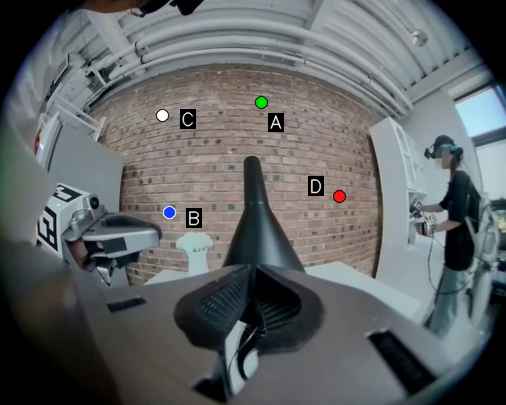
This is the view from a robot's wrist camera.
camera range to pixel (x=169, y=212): 0.645 m
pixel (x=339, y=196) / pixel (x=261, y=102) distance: 0.918 m
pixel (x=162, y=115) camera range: 0.656 m
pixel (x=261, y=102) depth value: 0.741 m
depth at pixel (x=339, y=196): 0.782 m
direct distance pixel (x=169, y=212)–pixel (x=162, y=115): 0.748 m
